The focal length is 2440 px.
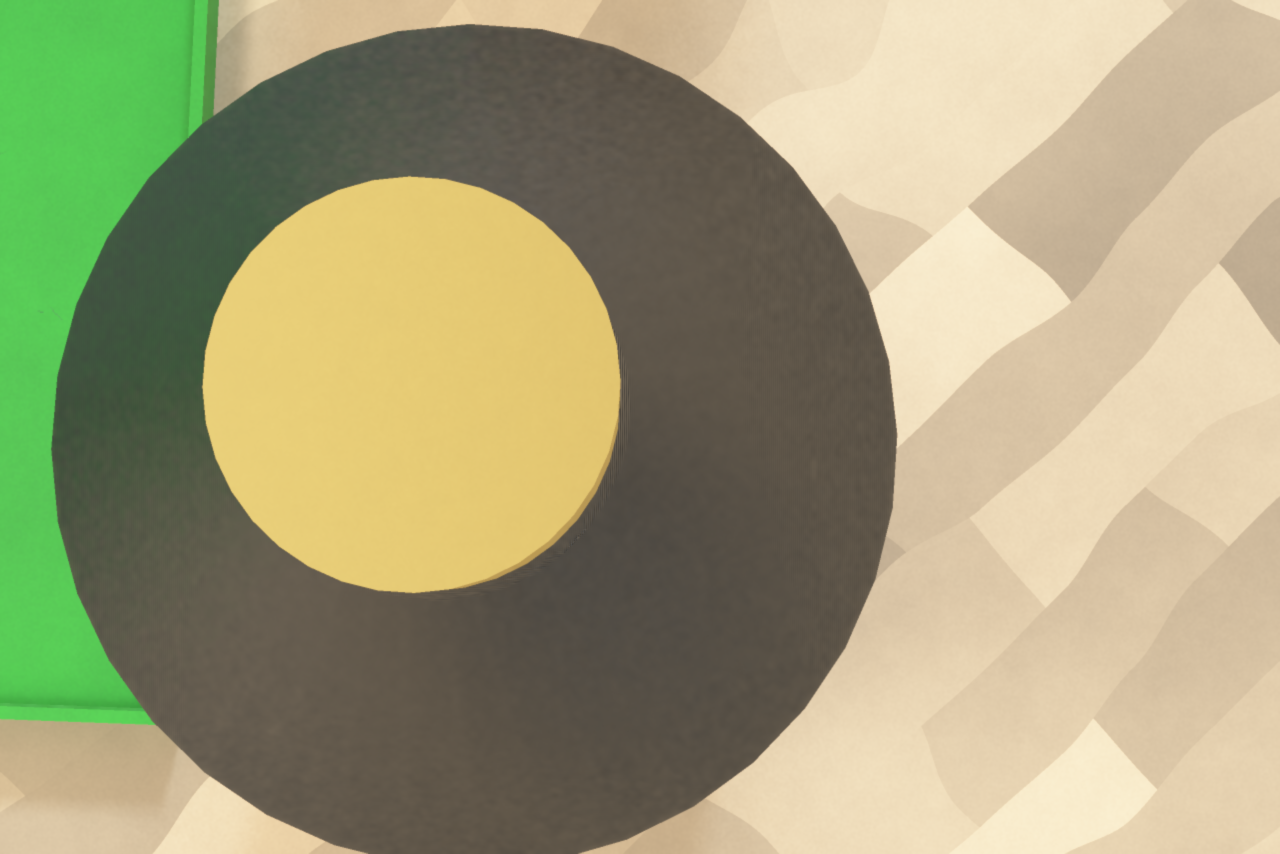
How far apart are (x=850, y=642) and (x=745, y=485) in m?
0.267

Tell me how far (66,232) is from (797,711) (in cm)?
27.6

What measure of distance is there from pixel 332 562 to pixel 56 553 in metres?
0.321

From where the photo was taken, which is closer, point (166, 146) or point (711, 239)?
point (711, 239)

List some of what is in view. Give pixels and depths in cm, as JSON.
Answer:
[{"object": "bottle", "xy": [474, 444], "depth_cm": 17.5}]

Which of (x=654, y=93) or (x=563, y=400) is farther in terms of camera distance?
(x=654, y=93)

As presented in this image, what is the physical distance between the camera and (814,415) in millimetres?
235

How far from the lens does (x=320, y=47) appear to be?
0.491 meters

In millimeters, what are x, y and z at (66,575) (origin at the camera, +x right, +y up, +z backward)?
(-113, -29, -481)

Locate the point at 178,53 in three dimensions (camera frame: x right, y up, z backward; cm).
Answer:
(-9.2, 7.5, -48.7)

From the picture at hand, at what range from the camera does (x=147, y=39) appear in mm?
487

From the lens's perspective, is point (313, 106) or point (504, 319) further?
point (313, 106)

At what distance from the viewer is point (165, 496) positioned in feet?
0.725

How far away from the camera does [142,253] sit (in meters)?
0.241

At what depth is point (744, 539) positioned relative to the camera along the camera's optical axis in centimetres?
22.4

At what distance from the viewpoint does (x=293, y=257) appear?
175 millimetres

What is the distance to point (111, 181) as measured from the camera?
0.485m

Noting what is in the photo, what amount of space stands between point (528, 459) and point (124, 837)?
33.0cm
